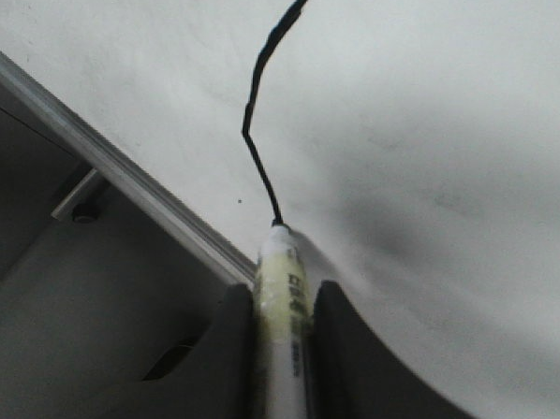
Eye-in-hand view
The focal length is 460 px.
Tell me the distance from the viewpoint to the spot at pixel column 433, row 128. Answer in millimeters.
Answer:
Estimated at 136 millimeters.
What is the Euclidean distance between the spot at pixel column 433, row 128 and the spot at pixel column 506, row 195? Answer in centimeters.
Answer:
approx 3 centimeters
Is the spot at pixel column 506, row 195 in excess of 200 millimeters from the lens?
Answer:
no
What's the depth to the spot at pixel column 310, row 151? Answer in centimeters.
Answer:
Maybe 17 centimeters.
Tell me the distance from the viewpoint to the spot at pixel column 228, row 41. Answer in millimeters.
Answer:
Maybe 171 millimeters.
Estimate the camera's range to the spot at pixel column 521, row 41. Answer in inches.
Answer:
The camera is 4 inches from the spot at pixel column 521, row 41.
